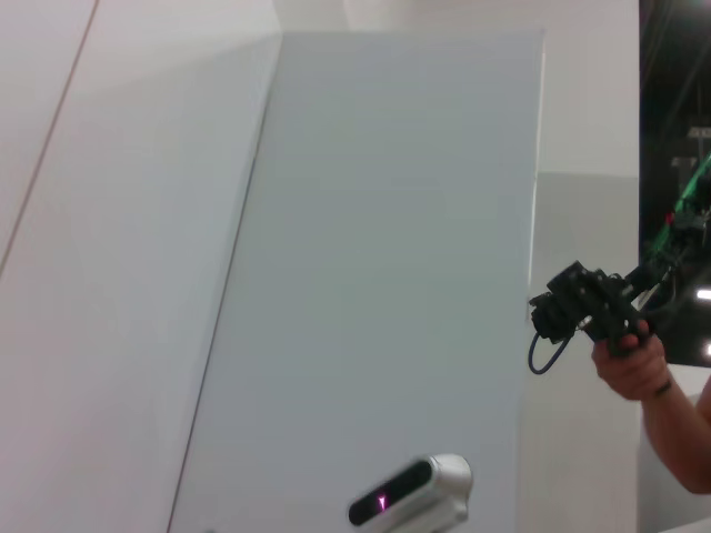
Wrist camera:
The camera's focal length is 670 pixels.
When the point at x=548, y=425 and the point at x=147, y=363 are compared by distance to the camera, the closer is the point at x=147, y=363.
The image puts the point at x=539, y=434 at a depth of 174 centimetres.
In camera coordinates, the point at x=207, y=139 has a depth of 80 centimetres.
